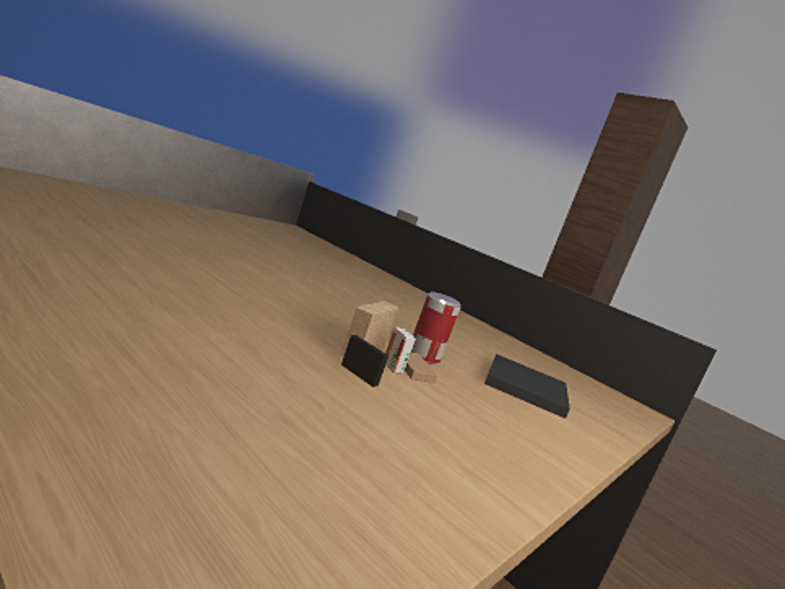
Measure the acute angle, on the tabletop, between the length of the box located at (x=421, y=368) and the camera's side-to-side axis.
71°

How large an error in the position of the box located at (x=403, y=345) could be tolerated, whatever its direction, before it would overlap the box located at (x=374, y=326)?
2.2 centimeters

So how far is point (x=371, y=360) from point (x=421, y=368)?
12.7 centimeters

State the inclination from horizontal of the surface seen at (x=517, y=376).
1°

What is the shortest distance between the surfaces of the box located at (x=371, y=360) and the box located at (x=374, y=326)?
2.1 centimeters

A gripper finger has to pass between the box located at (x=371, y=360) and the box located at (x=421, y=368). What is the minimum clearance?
8.5 centimeters

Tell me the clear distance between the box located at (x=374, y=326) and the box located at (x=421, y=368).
2.5 centimeters

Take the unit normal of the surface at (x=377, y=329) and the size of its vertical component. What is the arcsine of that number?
0°

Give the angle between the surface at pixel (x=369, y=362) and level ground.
90°

